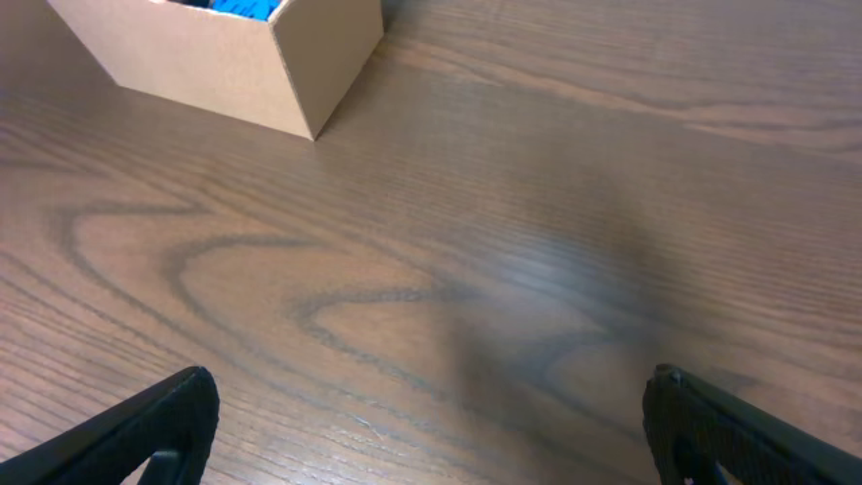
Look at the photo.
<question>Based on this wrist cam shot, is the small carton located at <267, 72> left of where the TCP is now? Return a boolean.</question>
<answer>True</answer>
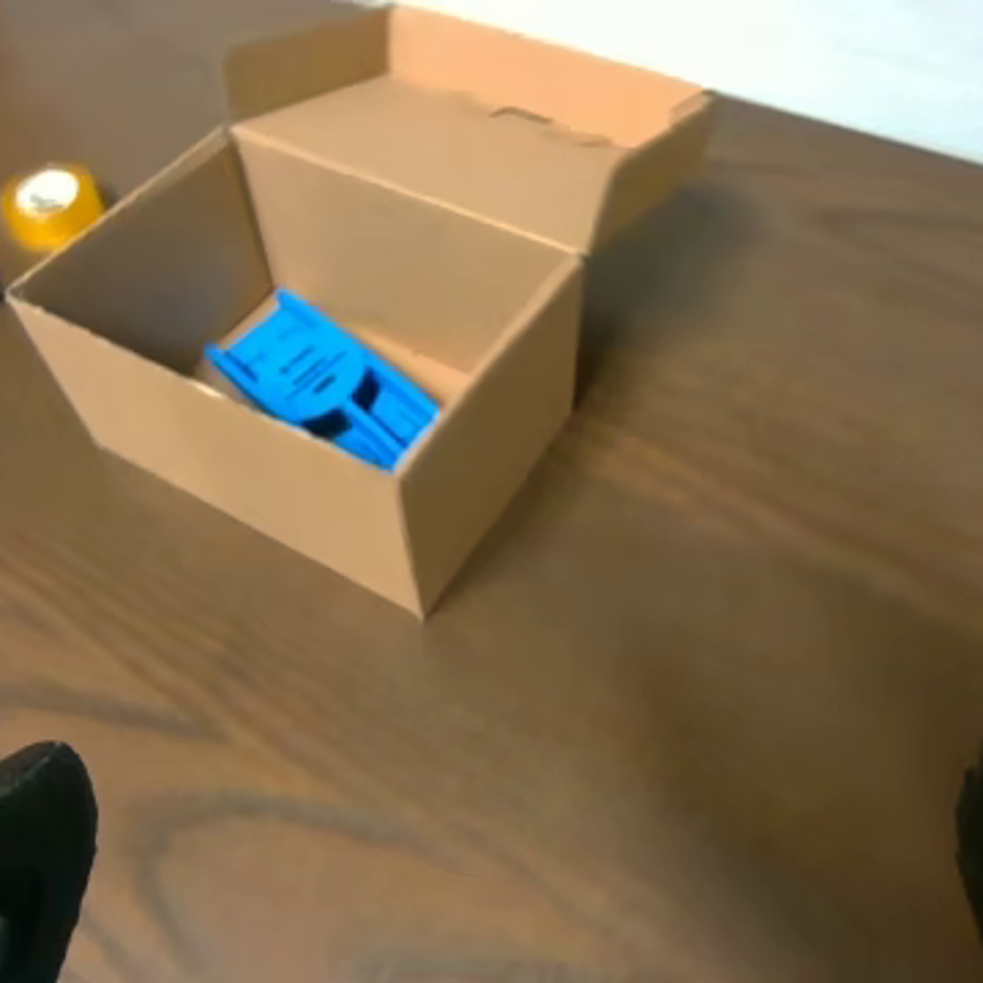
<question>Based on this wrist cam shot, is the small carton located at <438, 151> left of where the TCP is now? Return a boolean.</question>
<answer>True</answer>
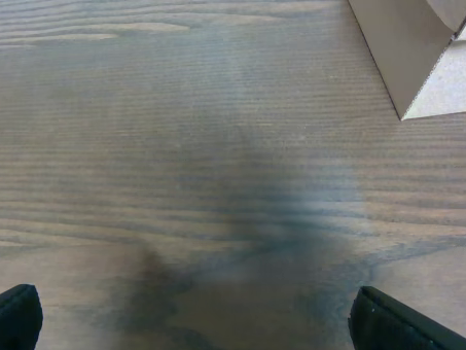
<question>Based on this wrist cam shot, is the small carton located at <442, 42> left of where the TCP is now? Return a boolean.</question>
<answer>False</answer>
